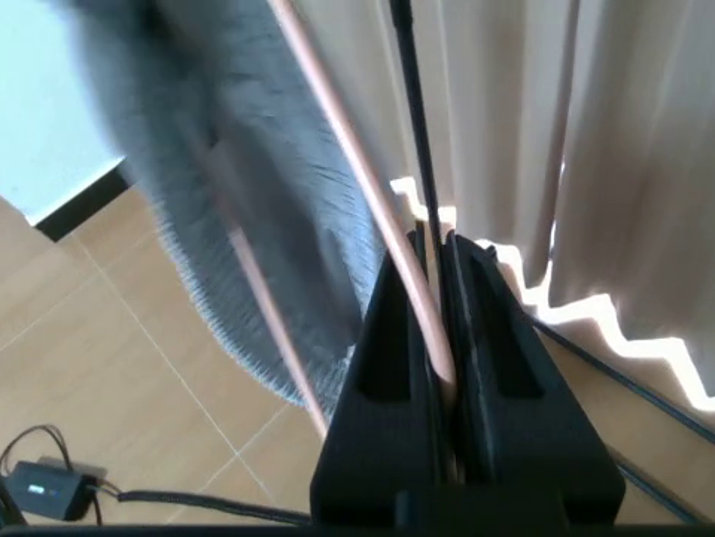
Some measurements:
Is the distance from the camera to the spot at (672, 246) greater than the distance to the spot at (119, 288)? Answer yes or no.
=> no
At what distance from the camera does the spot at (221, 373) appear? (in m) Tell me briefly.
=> 1.30 m or so.
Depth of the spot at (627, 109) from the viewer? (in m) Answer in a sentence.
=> It's about 0.60 m away.
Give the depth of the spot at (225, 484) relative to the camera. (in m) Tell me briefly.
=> 1.14 m or so.
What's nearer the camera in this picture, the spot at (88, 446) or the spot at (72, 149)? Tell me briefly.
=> Looks like the spot at (88, 446).
